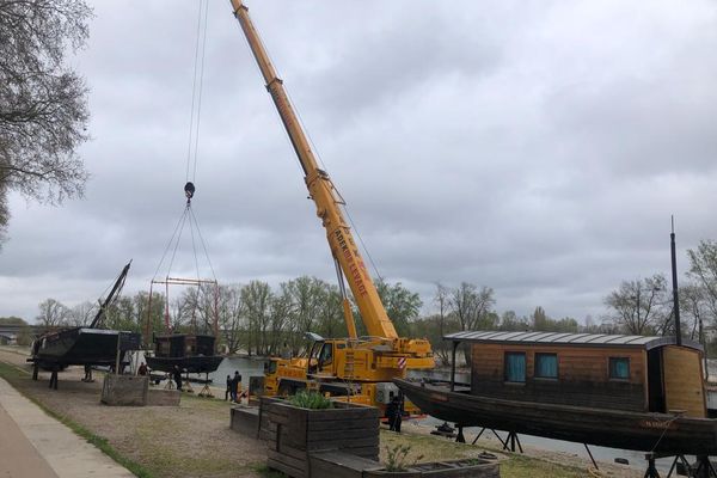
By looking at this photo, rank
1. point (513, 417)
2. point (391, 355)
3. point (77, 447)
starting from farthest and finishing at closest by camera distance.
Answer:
1. point (391, 355)
2. point (513, 417)
3. point (77, 447)

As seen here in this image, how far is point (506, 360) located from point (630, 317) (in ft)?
189

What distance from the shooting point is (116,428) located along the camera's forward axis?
12.2 metres

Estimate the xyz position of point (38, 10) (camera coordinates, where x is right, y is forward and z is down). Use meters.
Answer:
(-5.16, 9.69, -3.69)

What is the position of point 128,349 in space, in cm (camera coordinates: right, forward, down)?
(-909, 2372, 437)

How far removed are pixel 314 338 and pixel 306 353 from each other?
111 inches

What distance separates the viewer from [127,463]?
8.56 m

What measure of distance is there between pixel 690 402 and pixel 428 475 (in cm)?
1036

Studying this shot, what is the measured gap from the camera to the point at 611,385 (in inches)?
538

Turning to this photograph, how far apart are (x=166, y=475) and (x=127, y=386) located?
9.49 meters

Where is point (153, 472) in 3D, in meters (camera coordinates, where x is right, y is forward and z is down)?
(-2.80, 8.20, 3.19)

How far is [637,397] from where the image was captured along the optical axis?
1324 centimetres

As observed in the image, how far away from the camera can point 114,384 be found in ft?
55.3

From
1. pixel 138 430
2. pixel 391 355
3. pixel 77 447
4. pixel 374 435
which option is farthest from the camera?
pixel 391 355

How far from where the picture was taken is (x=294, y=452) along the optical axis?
757 centimetres

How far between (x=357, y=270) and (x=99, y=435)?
33.5 feet

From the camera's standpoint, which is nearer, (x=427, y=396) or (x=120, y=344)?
(x=427, y=396)

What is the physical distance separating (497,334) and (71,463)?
11.2m

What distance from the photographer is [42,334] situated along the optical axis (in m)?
31.7

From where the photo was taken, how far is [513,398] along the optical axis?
15.1m

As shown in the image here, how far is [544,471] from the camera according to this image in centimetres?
993

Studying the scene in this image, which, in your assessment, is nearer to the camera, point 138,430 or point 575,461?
point 138,430
